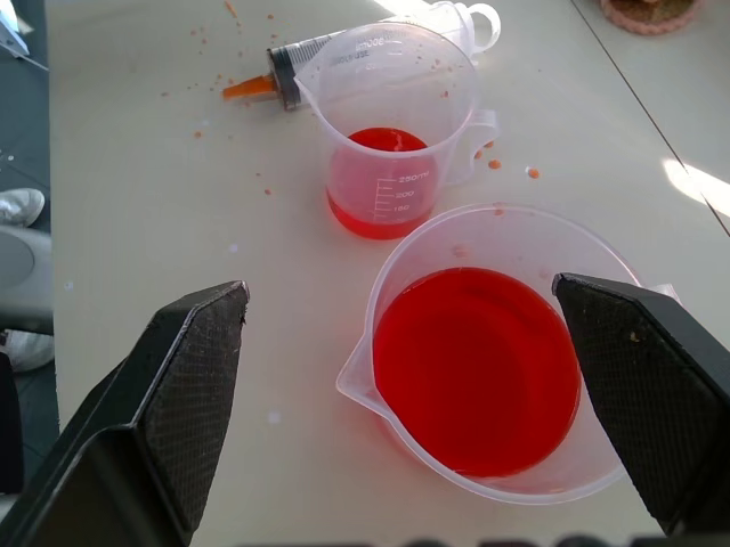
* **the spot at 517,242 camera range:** 0.181m
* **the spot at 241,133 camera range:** 0.295m
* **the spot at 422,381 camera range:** 0.221m
